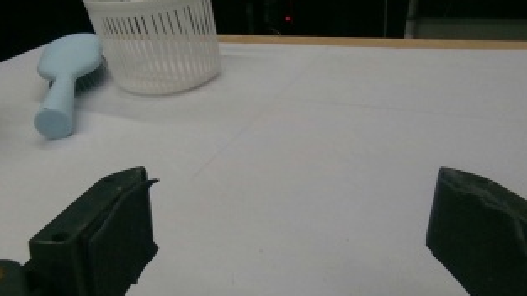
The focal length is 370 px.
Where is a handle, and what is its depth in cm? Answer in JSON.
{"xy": [54, 121], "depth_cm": 32.0}
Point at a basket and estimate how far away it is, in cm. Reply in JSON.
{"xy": [150, 15], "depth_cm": 32.5}
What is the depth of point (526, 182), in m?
0.210
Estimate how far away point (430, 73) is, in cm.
34.6
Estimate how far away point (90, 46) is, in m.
0.432
